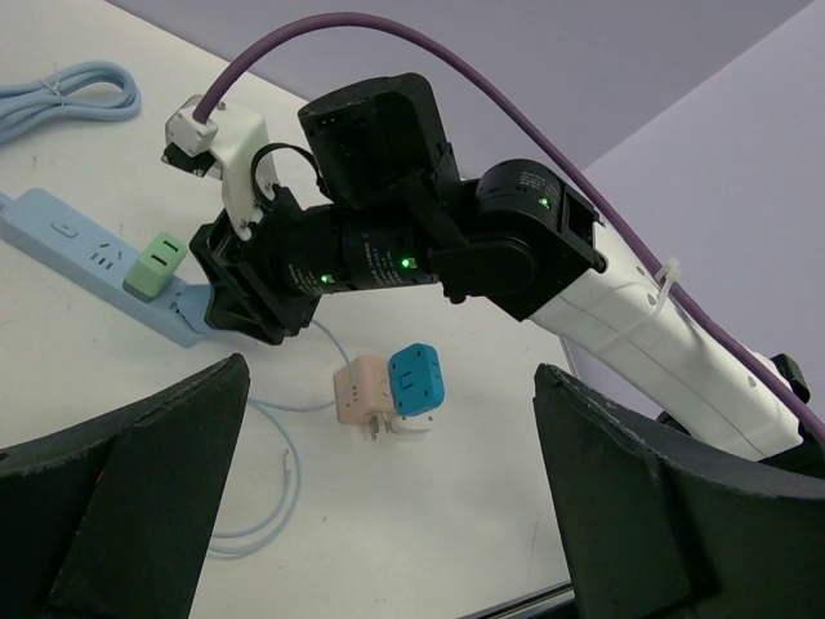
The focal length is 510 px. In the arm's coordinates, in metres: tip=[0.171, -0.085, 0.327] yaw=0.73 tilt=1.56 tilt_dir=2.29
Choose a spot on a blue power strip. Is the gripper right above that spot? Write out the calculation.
Blue power strip: at (39, 222)
Going straight down, the gripper lands at: (96, 558)
Gap right in the picture ≈ -0.132 m
Gap up in the picture ≈ 0.215 m
Picture right, in the arm's axes = (cos(yaw), sin(yaw)) = (cos(0.73), sin(0.73)) = (0.745, 0.667)
Picture up, in the arm's axes = (-sin(yaw), cos(yaw)) = (-0.667, 0.745)
Move = gap right · picture right + gap up · picture up = -0.132 · (0.745, 0.667) + 0.215 · (-0.667, 0.745) = (-0.242, 0.072) m
Goal = tip + move = (0.171, -0.085) + (-0.242, 0.072) = (-0.071, -0.013) m
Distance to move = √((-0.242)² + 0.072²) = 0.252 m
Lined up (within 0.02 m)? 0.252 ≥ 0.02, so no
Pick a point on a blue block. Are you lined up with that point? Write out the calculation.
Blue block: at (417, 383)
Going straight down, the gripper lands at: (96, 558)
Gap right in the picture ≈ 0.198 m
Gap up in the picture ≈ 0.172 m
Picture right, in the arm's axes = (cos(yaw), sin(yaw)) = (cos(0.73), sin(0.73)) = (0.745, 0.667)
Picture up, in the arm's axes = (-sin(yaw), cos(yaw)) = (-0.667, 0.745)
Move = gap right · picture right + gap up · picture up = 0.198 · (0.745, 0.667) + 0.172 · (-0.667, 0.745) = (0.033, 0.260) m
Goal = tip + move = (0.171, -0.085) + (0.033, 0.260) = (0.204, 0.175) m
Distance to move = √(0.033² + 0.260²) = 0.262 m
Lined up (within 0.02 m)? 0.262 ≥ 0.02, so no
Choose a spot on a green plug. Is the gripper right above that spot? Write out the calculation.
Green plug: at (164, 254)
Going straight down, the gripper lands at: (96, 558)
Gap right in the picture ≈ -0.046 m (measured parallel to the ground, though from here the point appears right of the landing spot)
Gap up in the picture ≈ 0.202 m
Picture right, in the arm's axes = (cos(yaw), sin(yaw)) = (cos(0.73), sin(0.73)) = (0.745, 0.667)
Picture up, in the arm's axes = (-sin(yaw), cos(yaw)) = (-0.667, 0.745)
Move = gap right · picture right + gap up · picture up = -0.046 · (0.745, 0.667) + 0.202 · (-0.667, 0.745) = (-0.169, 0.120) m
Goal = tip + move = (0.171, -0.085) + (-0.169, 0.120) = (0.002, 0.035) m
Distance to move = √((-0.169)² + 0.120²) = 0.207 m
Lined up (within 0.02 m)? 0.207 ≥ 0.02, so no
